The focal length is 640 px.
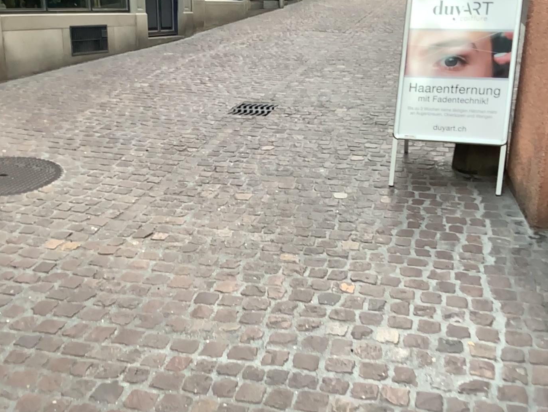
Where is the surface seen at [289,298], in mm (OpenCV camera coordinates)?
(61, 387, 2669)

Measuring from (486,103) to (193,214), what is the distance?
70.1 inches

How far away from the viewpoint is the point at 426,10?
12.1 feet

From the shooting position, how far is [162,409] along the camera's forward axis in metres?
2.05

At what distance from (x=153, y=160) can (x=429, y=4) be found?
6.71ft

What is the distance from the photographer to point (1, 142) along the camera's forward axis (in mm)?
4712

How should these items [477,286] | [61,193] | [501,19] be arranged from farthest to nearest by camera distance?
[61,193] → [501,19] → [477,286]

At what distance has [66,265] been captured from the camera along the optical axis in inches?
117

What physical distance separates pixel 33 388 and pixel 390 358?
1.24 metres

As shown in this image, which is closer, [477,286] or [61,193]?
[477,286]

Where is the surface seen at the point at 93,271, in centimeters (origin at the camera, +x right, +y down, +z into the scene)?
(-83, 30, 293)

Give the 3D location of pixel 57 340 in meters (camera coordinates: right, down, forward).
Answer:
(-0.83, 0.51, 2.41)

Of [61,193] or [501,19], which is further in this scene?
[61,193]

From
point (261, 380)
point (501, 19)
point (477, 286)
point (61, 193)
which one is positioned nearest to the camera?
point (261, 380)

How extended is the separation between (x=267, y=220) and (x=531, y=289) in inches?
53.4

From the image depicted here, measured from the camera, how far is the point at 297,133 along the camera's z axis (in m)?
4.89

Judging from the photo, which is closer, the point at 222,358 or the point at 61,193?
the point at 222,358

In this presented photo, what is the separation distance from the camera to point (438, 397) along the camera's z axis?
2.09m

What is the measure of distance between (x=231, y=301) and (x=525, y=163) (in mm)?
1662

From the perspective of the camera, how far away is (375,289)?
2720 mm

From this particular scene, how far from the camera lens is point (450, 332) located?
2419mm

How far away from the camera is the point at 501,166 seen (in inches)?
147

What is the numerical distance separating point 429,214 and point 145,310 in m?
1.65
